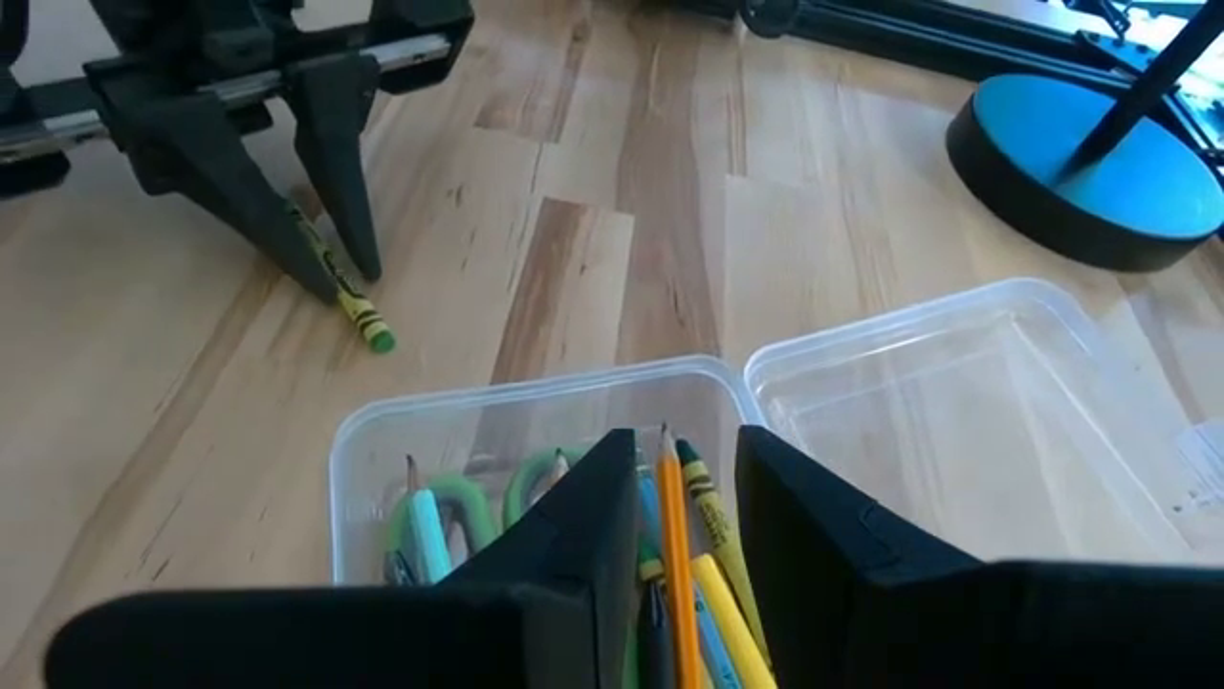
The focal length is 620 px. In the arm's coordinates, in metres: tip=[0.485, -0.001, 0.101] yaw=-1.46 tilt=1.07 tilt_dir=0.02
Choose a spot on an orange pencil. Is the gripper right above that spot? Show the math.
Orange pencil: at (668, 517)
Spot straight below the gripper: (602, 621)
Gap right in the image ≈ 0.016 m
Gap up in the image ≈ 0.023 m
Image right, in the arm's axes = (cos(yaw), sin(yaw)) = (cos(-1.46), sin(-1.46)) = (0.111, -0.994)
Image up, in the arm's axes = (-sin(yaw), cos(yaw)) = (0.994, 0.111)
Move = gap right * image right + gap up * image up = 0.016 * (0.111, -0.994) + 0.023 * (0.994, 0.111) = (0.025, -0.013) m
Goal = tip + move = (0.485, -0.001) + (0.025, -0.013) = (0.510, -0.014) m
Distance to move = sqrt(0.025^2 + (-0.013)^2) = 0.028 m
Lined up (within 0.02 m)? 0.028 >= 0.02, so no
